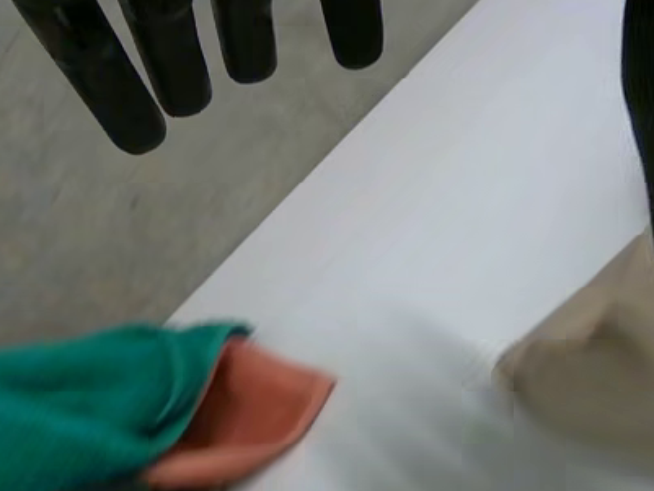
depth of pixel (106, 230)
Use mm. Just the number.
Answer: 587
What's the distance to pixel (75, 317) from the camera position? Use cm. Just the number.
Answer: 59
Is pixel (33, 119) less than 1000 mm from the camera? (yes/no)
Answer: Yes.
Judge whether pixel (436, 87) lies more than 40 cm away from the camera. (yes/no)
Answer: Yes.
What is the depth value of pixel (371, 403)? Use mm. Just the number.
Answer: 338
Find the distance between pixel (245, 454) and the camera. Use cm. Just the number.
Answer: 35
